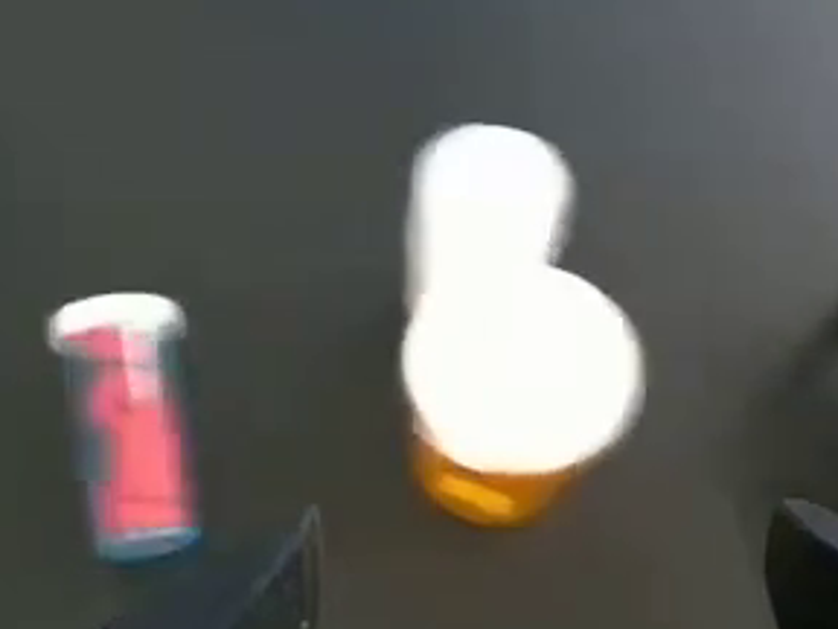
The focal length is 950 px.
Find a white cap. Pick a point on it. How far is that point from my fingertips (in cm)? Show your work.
Where the fingertips would meet: at (572, 559), depth ≈ 10.9 cm
White cap: at (525, 356), depth ≈ 19.2 cm
Forward = object depth - fingertip depth = 19.2 - 10.9 = 8.3 cm
Right of the fingertips ≈ -0.1 cm
Down from the fingertips ≈ -2.7 cm
Distance = sqrt(forward^2 + right^2 + down^2) = sqrt(8.3^2 + (-0.1)^2 + (-2.7)^2) = 8.7 cm
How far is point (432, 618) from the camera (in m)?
0.238
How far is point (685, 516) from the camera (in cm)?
25.4
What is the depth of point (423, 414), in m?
0.188
